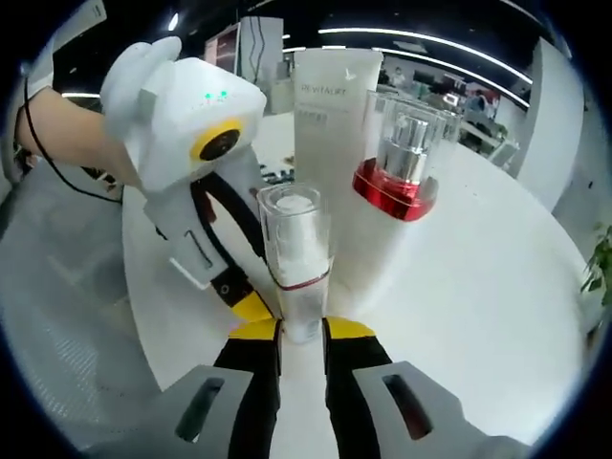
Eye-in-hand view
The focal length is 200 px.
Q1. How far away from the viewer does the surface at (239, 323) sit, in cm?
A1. About 15.7 cm from the camera.

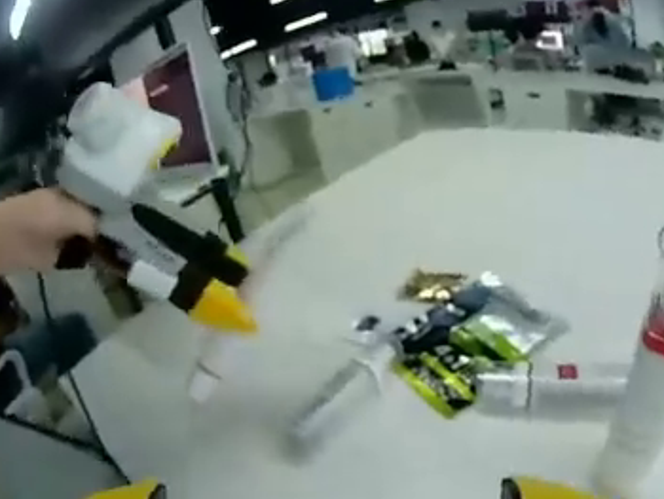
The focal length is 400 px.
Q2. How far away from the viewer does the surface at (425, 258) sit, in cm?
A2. About 50.1 cm from the camera.

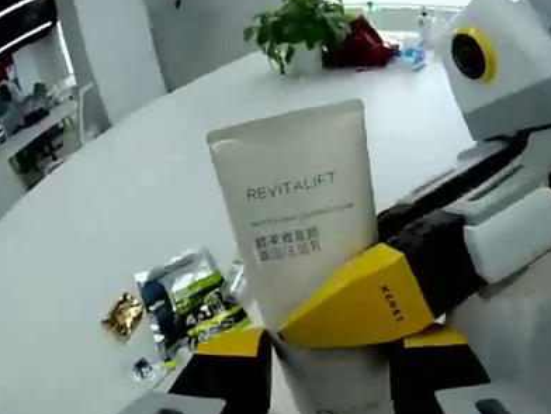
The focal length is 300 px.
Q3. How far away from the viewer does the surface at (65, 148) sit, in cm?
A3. About 256.7 cm from the camera.

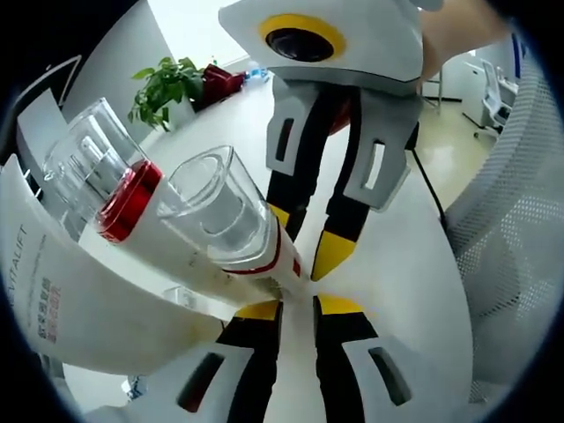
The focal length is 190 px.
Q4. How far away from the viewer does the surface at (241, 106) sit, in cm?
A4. About 49.5 cm from the camera.

